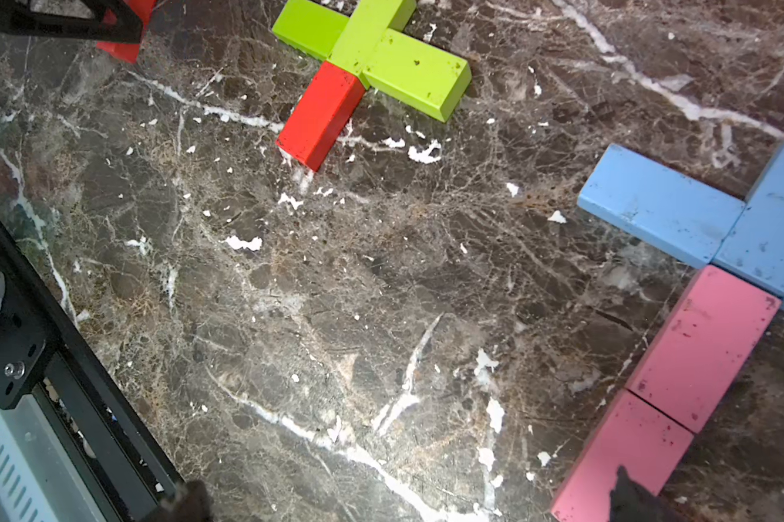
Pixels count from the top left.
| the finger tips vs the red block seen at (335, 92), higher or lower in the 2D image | Lower. |
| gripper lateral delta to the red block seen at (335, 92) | Left 1.8 inches. |
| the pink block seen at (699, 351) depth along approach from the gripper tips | 2.8 inches. |
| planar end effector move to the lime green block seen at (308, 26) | Left 2.7 inches, then up 4.3 inches. |
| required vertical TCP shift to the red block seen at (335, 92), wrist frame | Up 2.8 inches. |
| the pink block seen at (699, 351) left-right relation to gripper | Right. |
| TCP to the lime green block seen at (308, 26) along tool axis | 9.8 inches. |
